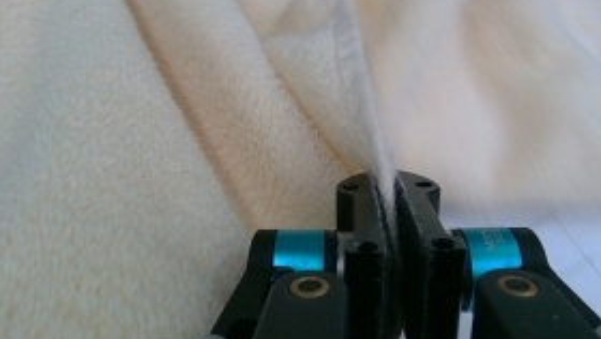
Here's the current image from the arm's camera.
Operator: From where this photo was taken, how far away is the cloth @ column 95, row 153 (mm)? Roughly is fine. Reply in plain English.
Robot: 175 millimetres.
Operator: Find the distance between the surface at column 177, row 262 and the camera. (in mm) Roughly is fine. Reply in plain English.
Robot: 148 millimetres.
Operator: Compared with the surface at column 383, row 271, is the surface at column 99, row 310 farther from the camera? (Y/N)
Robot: Y
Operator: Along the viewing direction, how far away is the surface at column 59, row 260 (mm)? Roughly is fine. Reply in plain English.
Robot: Looks like 149 millimetres.
